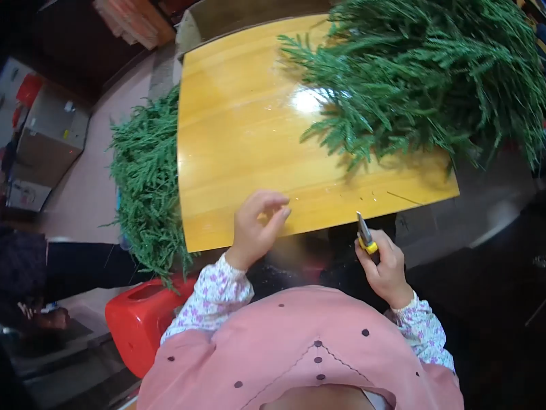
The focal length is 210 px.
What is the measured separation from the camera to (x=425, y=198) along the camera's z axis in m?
0.332

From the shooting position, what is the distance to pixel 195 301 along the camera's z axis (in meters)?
0.320

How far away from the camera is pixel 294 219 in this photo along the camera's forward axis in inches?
14.80

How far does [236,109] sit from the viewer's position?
0.426 meters

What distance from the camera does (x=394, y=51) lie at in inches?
11.23

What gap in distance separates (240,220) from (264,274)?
0.195 meters

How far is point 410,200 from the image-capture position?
13.30 inches

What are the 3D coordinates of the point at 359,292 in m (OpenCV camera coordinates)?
(0.179, 0.186, 0.391)

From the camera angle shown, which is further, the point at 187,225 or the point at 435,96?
the point at 187,225

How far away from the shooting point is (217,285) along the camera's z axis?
31.3 centimetres

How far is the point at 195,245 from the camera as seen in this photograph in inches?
16.56

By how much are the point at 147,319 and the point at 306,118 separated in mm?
702

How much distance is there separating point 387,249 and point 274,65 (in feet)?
1.496

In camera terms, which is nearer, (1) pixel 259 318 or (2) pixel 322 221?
(1) pixel 259 318

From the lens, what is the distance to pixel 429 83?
22.7 cm

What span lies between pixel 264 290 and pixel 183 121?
43.3cm

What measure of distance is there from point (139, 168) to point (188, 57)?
0.369 metres

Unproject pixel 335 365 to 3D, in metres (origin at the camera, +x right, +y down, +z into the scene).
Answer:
(0.065, 0.181, 0.179)

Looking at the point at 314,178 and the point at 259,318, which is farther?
the point at 314,178

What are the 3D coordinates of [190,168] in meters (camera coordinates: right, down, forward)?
(-0.179, -0.079, 0.429)

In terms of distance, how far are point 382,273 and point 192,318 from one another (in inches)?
12.54
